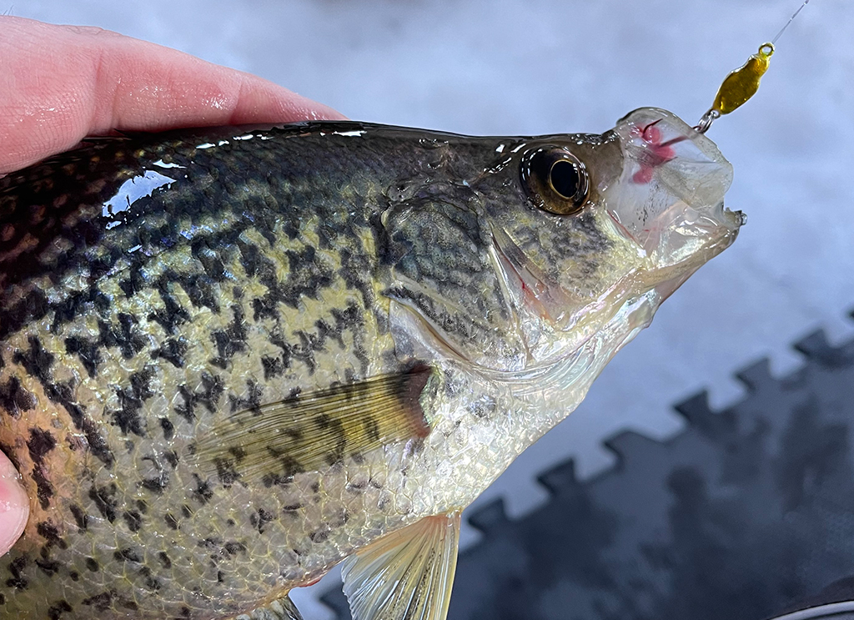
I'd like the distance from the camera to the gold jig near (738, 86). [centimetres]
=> Approx. 20.6 centimetres
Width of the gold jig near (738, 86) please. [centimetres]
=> Approx. 0.6 centimetres
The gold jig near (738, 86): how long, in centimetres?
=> Approx. 2.3 centimetres
